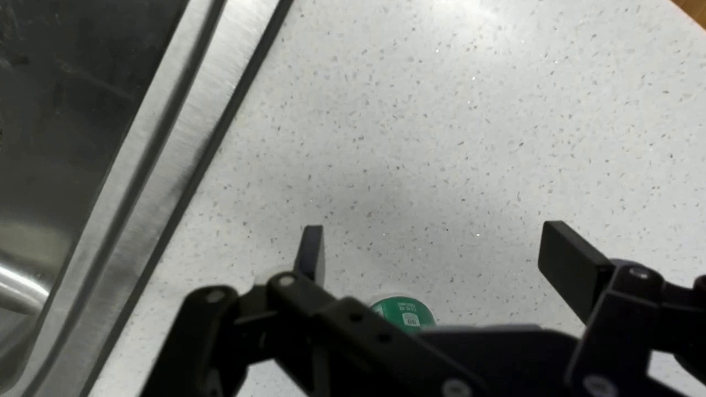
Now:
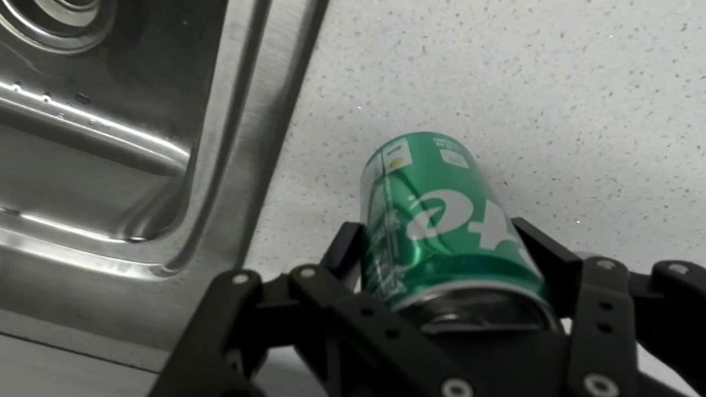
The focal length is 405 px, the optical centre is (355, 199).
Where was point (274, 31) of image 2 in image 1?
[123, 247]
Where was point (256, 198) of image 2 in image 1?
[93, 372]
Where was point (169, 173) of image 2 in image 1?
[26, 311]
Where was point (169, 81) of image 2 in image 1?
[51, 227]
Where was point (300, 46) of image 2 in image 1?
[145, 259]
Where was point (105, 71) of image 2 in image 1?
out of view
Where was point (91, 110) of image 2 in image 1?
out of view
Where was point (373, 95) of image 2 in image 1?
hidden
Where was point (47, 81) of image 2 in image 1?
out of view
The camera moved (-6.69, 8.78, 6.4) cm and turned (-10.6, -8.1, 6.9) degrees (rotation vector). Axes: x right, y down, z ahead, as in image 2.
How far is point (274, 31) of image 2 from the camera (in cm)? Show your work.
Same point in image 1: (123, 247)
Lens distortion: small
Without the rotation = (123, 247) rotated by (10.6, 8.1, -6.9) degrees = (198, 193)
Disparity in y = 193 − 31 = 162 px
Pixels from centre = 193 − 199 = -6 px
Depth = (focal length × move down − pixels from centre × move ahead) ÷ disparity = (405 × 8.78 − (-6) × 6.4) ÷ 162 = (3555.9 − (-38.4)) ÷ 162 = 3594.3 ÷ 162 = 22.2 cm
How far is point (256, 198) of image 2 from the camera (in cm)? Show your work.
Same point in image 1: (93, 372)
Lens distortion: small
Without the rotation = (93, 372) rotated by (10.6, 8.1, -6.9) degrees = (196, 303)
Disparity in y = 303 − 198 = 105 px
Pixels from centre = 303 − 199 = 104 px
Depth = (focal length × move down − pixels from centre × move ahead) ÷ disparity = (405 × 8.78 − 104 × 6.4) ÷ 105 = (3555.9 − 665.6) ÷ 105 = 2890.3 ÷ 105 = 27.5 cm
